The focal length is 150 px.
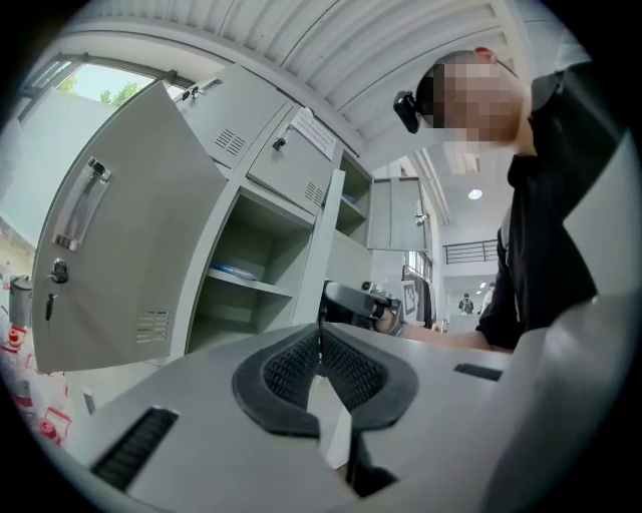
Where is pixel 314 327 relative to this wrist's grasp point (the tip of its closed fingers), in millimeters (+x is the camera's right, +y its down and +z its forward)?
(-12, -1, -8)

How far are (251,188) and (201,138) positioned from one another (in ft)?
0.62

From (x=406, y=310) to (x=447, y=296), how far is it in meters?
5.99

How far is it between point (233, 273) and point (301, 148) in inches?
17.75

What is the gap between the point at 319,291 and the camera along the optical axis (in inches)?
7.39

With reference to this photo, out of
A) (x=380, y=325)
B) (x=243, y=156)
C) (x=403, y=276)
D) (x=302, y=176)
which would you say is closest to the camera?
(x=380, y=325)

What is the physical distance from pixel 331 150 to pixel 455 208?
19.872 feet

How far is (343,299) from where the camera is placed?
0.19 m

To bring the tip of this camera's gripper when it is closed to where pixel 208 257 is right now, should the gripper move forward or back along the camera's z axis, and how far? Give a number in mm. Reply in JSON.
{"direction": "forward", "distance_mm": 174}

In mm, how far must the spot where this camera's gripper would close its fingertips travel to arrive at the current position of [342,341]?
27

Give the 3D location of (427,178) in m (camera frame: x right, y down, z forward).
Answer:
(3.082, -2.151, 3.537)

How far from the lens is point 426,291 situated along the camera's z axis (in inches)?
74.16

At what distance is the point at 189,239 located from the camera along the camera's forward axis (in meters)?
0.25

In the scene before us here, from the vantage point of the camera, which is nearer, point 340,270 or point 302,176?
point 302,176

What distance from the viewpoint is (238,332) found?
535mm

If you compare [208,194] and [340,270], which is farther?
[340,270]

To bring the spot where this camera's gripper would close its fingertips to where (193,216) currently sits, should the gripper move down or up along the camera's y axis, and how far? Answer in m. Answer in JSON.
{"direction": "up", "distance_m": 0.127}

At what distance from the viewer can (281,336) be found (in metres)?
0.09

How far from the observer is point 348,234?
82.1 centimetres

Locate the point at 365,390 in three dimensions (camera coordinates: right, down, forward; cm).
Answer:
(2.4, 7.2, 6.2)

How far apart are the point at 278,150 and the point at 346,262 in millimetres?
436

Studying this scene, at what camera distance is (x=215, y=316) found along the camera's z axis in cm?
58.8

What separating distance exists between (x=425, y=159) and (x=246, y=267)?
4.64 meters

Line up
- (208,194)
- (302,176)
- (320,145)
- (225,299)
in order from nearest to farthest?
(208,194)
(302,176)
(320,145)
(225,299)

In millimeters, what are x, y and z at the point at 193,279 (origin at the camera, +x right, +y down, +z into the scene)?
(-261, 52, 256)

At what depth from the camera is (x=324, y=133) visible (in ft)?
1.78

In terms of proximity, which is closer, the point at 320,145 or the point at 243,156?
the point at 243,156
